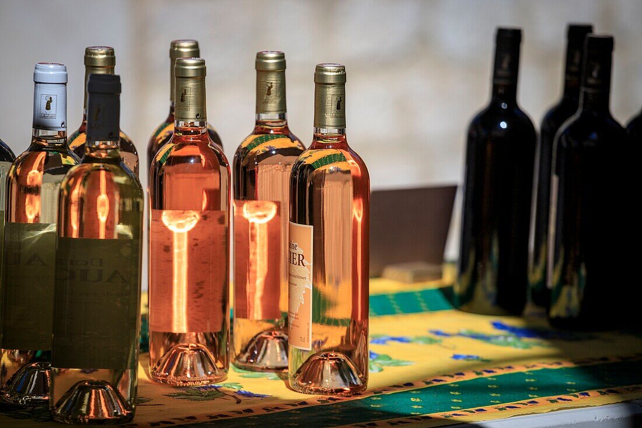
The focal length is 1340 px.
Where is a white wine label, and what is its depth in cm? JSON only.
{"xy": [96, 304], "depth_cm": 114.0}
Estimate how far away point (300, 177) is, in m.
1.239
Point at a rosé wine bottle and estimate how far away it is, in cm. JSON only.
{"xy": [328, 254], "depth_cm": 124.1}
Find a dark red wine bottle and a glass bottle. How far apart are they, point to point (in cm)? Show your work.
Dark red wine bottle: at (589, 206), depth: about 150.6 cm
Glass bottle: at (98, 275), depth: about 113.7 cm
Gap in the image plane: about 49.5 cm
Depth gap = 150.6 - 113.7 = 36.9 cm
Total distance = sqrt(gap in the image plane^2 + depth gap^2) = sqrt(49.5^2 + 36.9^2) = 61.7 cm
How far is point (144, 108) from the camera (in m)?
1.920
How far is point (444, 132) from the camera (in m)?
2.254
